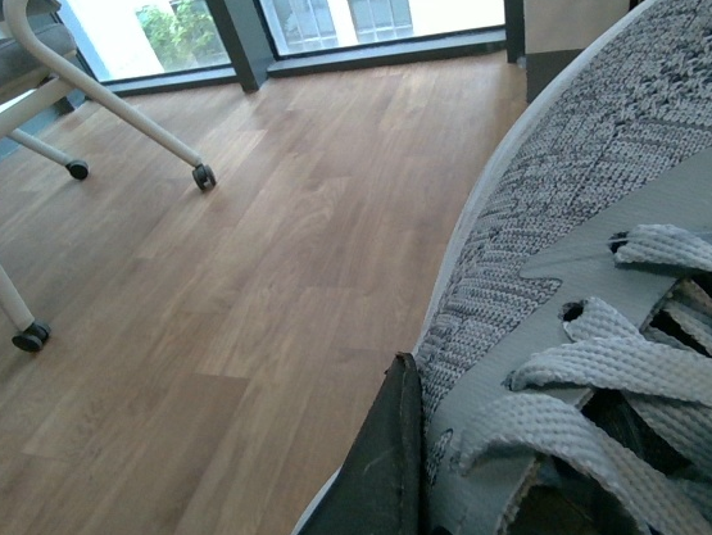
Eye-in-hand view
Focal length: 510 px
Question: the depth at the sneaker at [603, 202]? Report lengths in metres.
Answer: Around 0.088 m.

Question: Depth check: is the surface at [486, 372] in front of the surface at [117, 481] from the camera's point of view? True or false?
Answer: True

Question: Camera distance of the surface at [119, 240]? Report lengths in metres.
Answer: Roughly 1.214 m.

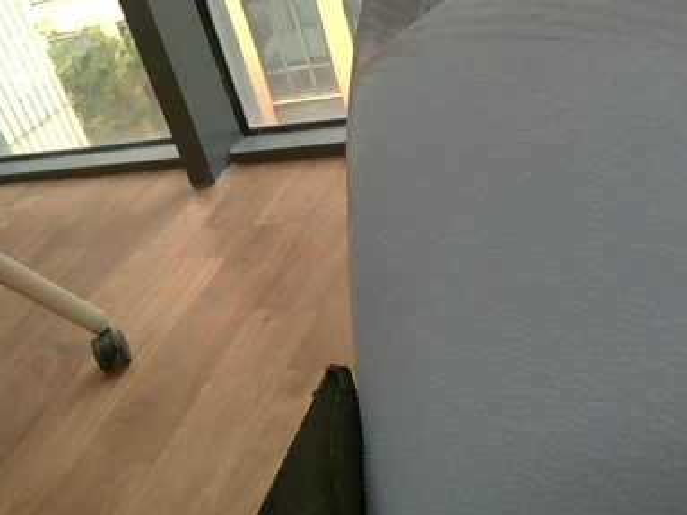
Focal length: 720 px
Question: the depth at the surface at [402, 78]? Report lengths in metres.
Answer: Around 0.092 m.

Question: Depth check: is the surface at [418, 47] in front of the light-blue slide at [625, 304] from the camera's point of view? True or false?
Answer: False

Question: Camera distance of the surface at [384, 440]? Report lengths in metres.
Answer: Roughly 0.075 m.

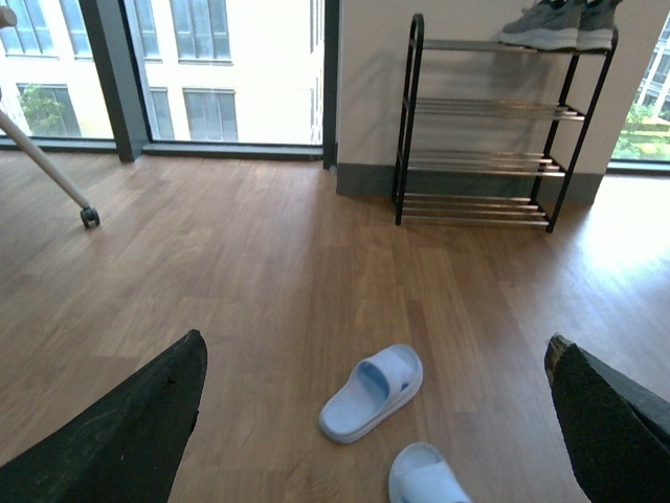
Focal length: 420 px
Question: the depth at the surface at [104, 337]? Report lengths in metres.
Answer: Around 0.809 m.

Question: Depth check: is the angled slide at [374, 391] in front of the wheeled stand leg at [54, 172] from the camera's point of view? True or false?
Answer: True

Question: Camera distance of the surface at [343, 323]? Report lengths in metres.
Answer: Roughly 0.853 m.

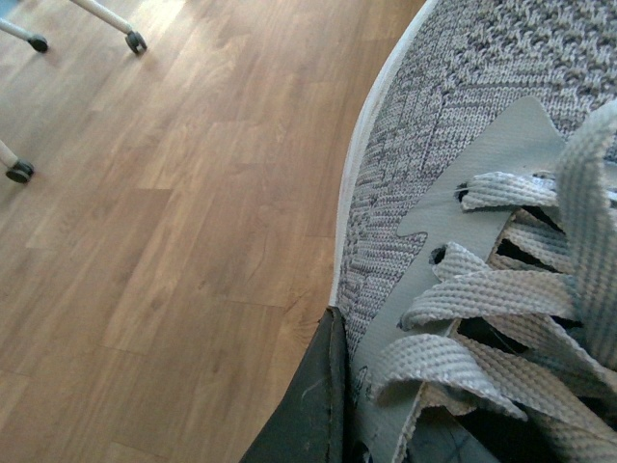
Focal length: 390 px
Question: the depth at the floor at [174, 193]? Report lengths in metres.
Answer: Around 0.814 m.

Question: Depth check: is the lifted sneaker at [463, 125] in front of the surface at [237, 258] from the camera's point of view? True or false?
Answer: True

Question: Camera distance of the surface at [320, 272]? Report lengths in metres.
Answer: Roughly 0.609 m.

